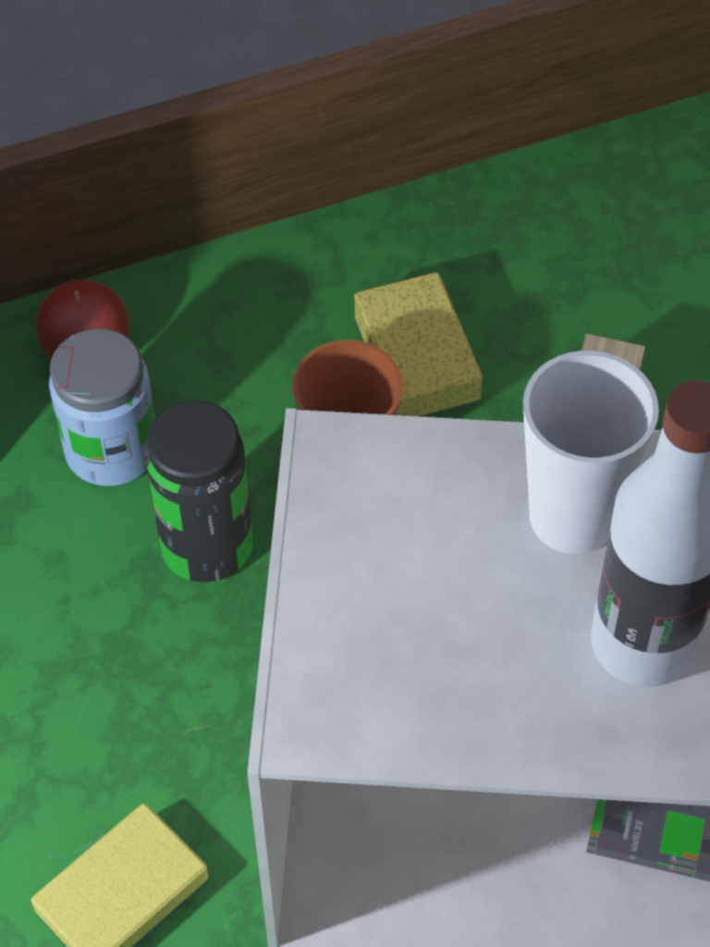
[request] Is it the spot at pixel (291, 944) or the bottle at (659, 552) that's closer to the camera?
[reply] the bottle at (659, 552)
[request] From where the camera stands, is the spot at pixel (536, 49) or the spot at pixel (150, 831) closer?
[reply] the spot at pixel (150, 831)
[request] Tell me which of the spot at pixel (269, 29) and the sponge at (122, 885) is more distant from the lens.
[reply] the spot at pixel (269, 29)
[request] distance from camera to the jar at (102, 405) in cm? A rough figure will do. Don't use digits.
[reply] one hundred forty-seven centimetres
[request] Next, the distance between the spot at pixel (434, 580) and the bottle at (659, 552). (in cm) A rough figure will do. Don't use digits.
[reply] nineteen centimetres
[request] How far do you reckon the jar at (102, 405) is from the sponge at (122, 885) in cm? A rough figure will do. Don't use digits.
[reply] thirty-three centimetres
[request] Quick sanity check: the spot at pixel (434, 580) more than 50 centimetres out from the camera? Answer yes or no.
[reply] yes
